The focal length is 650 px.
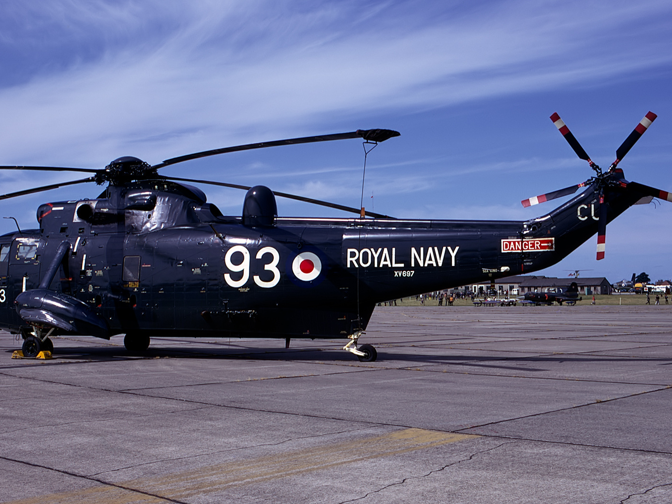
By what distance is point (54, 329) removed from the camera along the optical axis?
60.9 ft

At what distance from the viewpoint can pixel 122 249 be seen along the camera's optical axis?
62.6ft

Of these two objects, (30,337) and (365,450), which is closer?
(365,450)

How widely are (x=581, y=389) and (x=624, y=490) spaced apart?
272 inches

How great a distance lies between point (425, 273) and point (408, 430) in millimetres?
8669

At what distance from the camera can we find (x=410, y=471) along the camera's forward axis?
21.2 feet

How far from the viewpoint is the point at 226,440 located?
798 centimetres

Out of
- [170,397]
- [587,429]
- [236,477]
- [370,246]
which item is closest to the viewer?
[236,477]

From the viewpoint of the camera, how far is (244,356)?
19.8 m

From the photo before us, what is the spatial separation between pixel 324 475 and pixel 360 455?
3.04 feet

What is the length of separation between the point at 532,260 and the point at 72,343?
18556 mm

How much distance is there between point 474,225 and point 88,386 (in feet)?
33.1

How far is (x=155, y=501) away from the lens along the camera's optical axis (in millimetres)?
5541

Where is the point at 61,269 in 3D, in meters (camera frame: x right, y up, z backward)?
(-8.44, -0.53, -19.73)

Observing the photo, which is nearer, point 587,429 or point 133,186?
point 587,429

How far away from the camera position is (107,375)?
14.6 meters

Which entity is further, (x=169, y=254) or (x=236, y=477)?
(x=169, y=254)

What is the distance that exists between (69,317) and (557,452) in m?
15.0

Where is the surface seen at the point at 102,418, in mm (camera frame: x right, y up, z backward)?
(-3402, -2433, -9385)

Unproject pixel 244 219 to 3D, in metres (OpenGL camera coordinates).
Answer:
(-2.63, 0.94, -18.60)

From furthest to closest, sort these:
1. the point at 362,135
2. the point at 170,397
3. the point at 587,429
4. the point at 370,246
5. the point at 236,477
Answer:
the point at 370,246 → the point at 362,135 → the point at 170,397 → the point at 587,429 → the point at 236,477

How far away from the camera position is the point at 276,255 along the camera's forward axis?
17703 millimetres

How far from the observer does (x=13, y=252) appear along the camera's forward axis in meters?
20.7
